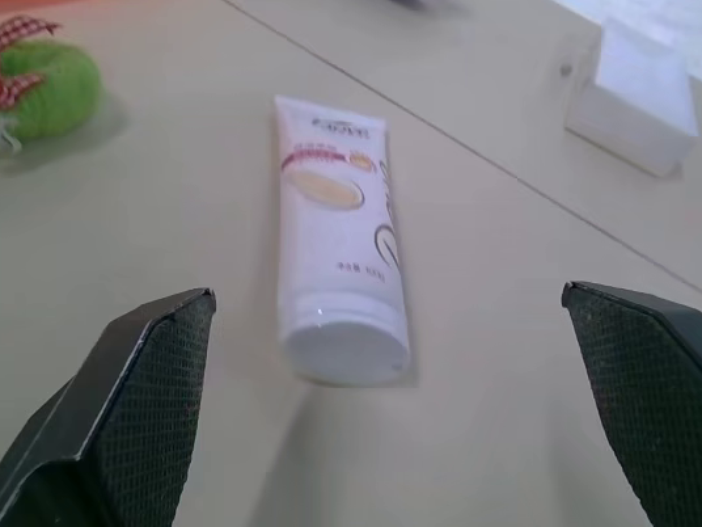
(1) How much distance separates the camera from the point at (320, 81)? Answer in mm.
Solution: 306 millimeters
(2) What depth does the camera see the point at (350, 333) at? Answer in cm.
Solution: 15.7 centimeters
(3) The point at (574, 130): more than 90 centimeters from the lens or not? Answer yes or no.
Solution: no
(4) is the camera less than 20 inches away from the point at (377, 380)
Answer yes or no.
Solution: yes
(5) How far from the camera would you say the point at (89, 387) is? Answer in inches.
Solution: 2.4 inches
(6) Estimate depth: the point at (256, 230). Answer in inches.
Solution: 8.1 inches
